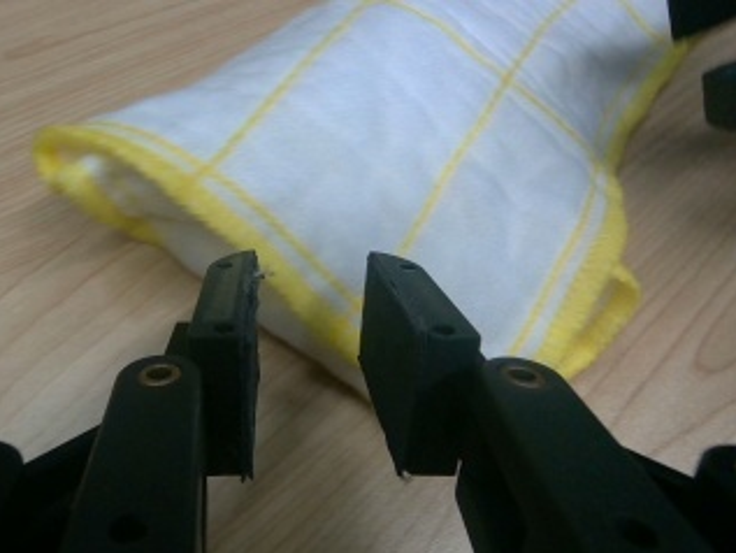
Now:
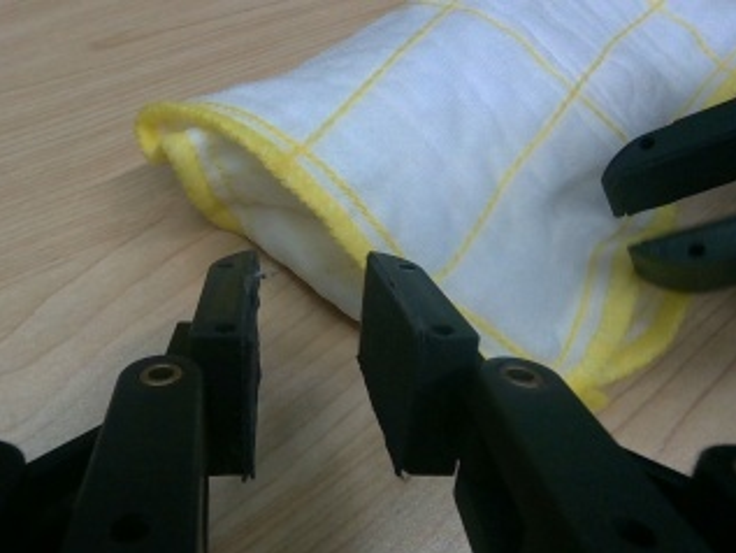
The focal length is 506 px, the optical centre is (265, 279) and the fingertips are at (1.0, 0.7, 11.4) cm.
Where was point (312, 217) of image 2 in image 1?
[223, 243]
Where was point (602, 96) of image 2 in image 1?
[536, 82]
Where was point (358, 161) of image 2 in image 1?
[271, 176]
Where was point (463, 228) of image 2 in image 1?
[396, 236]
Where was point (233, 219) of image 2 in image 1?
[152, 234]
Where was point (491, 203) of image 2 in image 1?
[429, 203]
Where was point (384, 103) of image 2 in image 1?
[297, 109]
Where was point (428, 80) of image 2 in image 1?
[346, 79]
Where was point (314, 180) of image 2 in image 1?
[222, 202]
